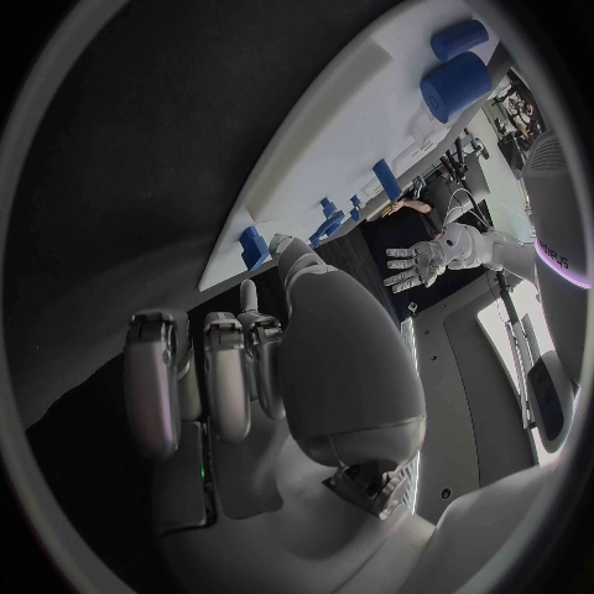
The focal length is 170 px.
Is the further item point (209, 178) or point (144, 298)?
point (144, 298)

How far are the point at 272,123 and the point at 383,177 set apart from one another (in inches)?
5.08

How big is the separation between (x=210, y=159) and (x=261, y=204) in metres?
0.037

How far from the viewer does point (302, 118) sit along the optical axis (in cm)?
6.4

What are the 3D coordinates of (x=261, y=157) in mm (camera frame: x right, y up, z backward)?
(-18, 64, -83)

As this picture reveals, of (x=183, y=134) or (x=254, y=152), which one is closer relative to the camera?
(x=183, y=134)

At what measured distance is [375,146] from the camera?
0.343 ft

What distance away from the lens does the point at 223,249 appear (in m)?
0.134

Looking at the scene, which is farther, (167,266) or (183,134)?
(167,266)

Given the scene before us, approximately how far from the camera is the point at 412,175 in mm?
464

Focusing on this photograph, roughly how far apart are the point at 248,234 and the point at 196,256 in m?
0.047

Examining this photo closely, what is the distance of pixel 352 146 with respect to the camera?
0.088 m

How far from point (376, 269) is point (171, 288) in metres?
2.768

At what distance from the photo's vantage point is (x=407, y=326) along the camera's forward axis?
2.495 meters

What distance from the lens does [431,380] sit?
1.441 metres

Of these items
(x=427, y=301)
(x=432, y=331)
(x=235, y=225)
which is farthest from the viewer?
(x=427, y=301)

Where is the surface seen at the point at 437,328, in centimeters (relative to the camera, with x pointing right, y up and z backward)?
(213.1, -37.5, -190.2)

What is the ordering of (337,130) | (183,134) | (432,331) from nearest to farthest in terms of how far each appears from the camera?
(183,134)
(337,130)
(432,331)

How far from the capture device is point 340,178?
12.5cm

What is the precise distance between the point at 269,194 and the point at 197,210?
0.147ft

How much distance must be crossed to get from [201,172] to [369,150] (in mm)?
120

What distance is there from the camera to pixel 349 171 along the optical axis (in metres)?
0.122

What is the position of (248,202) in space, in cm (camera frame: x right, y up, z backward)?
(-2.9, 4.9, -9.9)
